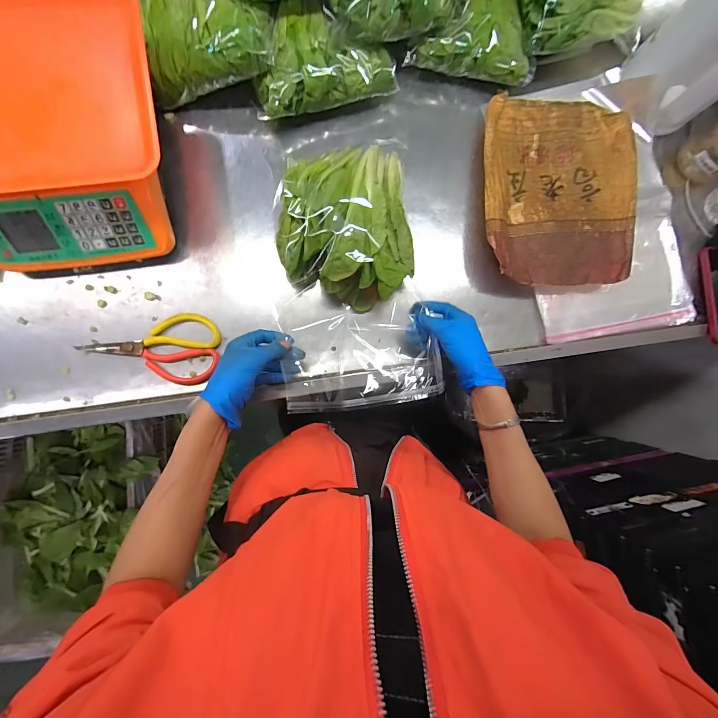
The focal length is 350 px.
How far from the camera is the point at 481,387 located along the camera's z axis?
41.4 centimetres

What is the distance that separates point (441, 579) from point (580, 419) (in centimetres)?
96.5

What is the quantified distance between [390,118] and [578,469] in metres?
0.828

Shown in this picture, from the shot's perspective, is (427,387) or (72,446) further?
(72,446)

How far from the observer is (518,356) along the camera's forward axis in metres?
0.520

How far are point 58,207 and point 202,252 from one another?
0.538ft

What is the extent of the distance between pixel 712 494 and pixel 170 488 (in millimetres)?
815

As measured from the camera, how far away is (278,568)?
222mm

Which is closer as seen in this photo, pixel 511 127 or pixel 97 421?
pixel 97 421

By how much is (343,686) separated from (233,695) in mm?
50

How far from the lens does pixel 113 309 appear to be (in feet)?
1.616

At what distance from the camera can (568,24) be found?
0.493 m

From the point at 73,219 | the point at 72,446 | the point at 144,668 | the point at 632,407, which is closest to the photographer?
the point at 144,668

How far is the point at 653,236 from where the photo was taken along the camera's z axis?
1.855ft

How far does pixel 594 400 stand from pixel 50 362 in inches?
45.90

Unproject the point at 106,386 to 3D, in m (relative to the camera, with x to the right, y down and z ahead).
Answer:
(-0.353, 0.038, 0.484)

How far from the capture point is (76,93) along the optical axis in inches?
15.77

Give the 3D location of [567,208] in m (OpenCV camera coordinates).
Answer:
(0.321, -0.232, 0.534)

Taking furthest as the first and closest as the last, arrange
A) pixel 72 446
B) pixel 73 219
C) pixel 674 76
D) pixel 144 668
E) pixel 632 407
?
pixel 72 446 > pixel 632 407 > pixel 674 76 > pixel 73 219 > pixel 144 668

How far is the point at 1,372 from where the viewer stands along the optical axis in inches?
18.59

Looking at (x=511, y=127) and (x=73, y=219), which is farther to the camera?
(x=511, y=127)

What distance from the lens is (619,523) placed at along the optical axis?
0.532 metres

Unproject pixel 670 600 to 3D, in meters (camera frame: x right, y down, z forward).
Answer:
(0.385, 0.299, 0.429)
